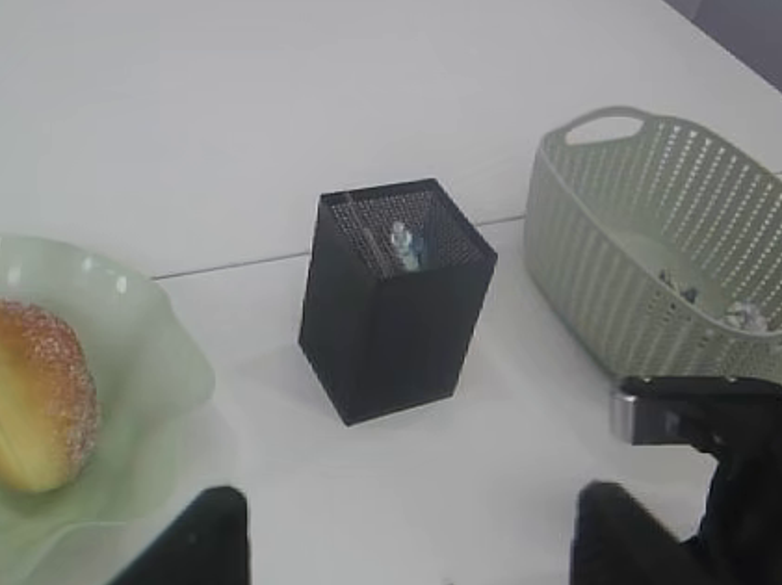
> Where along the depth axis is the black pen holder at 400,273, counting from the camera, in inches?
17.3 inches
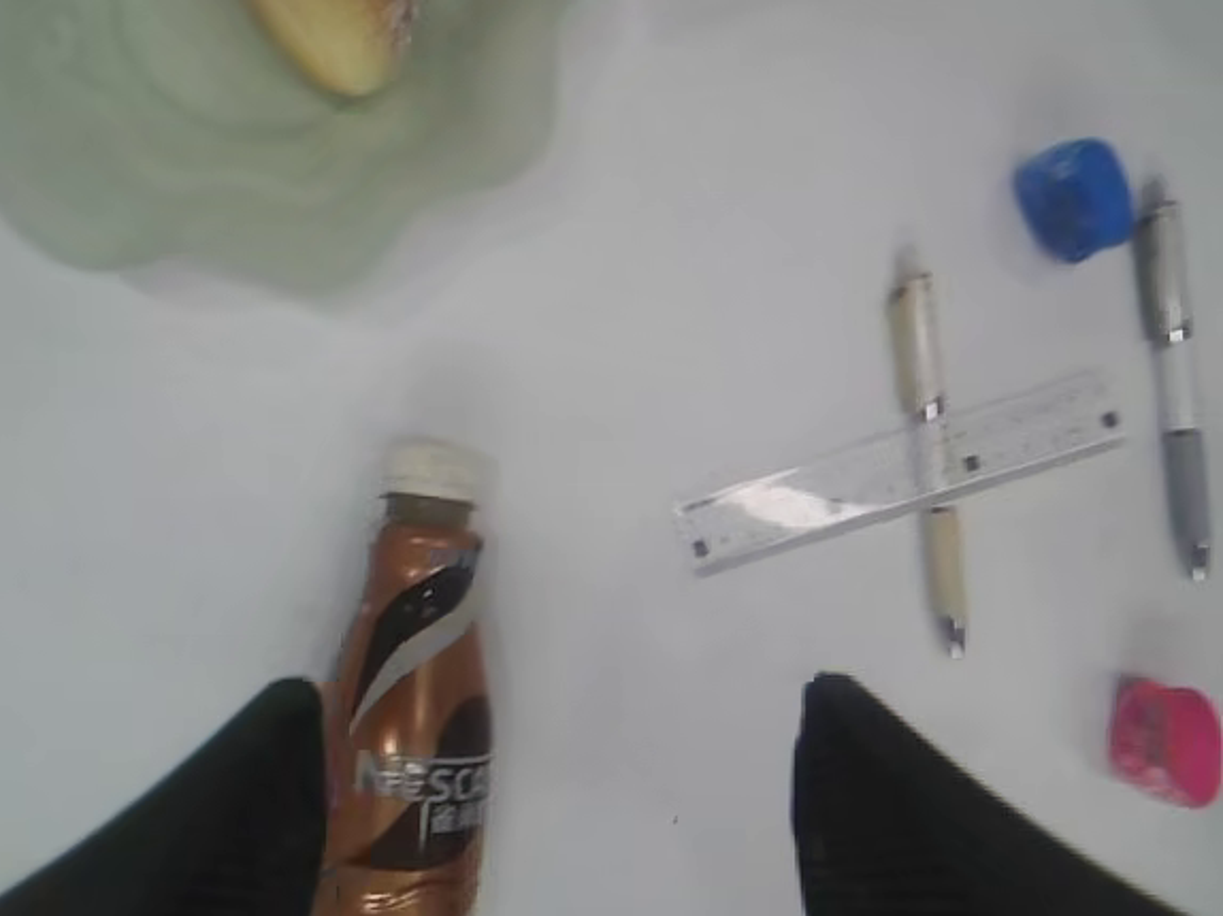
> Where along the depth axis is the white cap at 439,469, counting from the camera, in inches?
12.9 inches
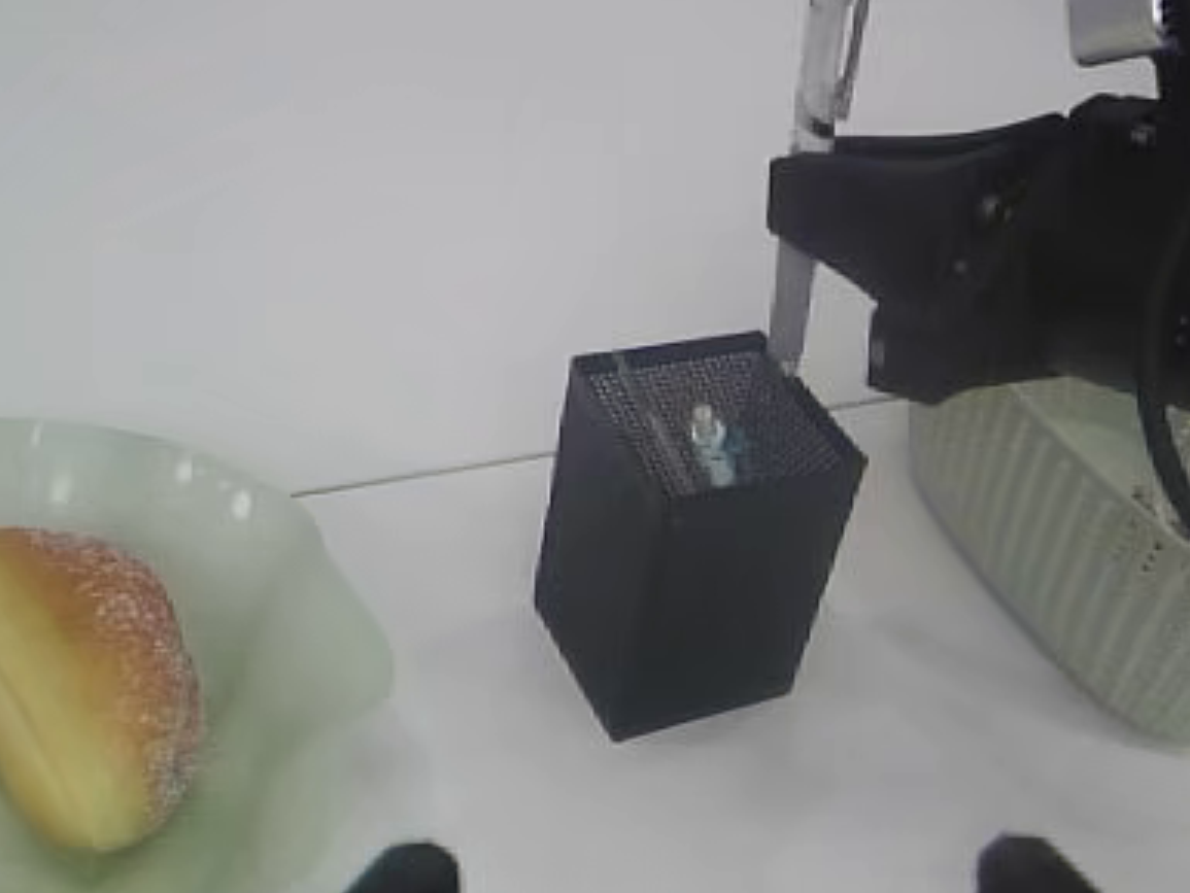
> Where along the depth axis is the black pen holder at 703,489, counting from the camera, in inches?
17.3 inches
